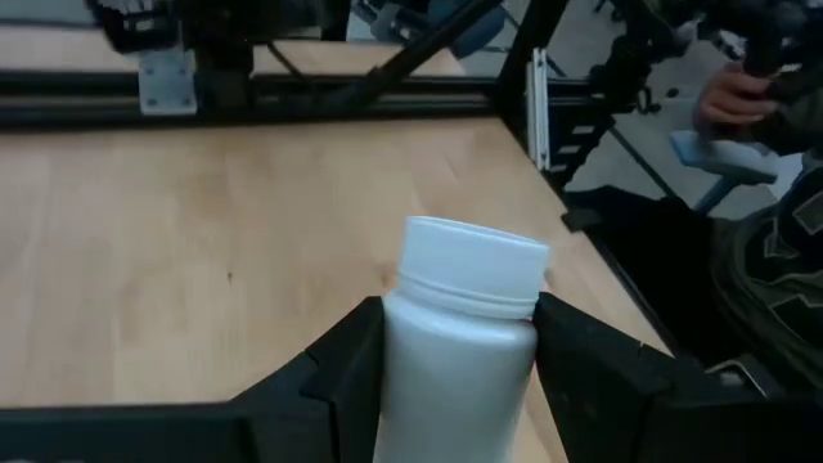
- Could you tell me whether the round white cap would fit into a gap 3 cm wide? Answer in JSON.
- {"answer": true}
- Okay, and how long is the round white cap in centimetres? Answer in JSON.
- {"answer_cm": 3.1}
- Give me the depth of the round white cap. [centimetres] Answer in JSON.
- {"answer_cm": 8.6}
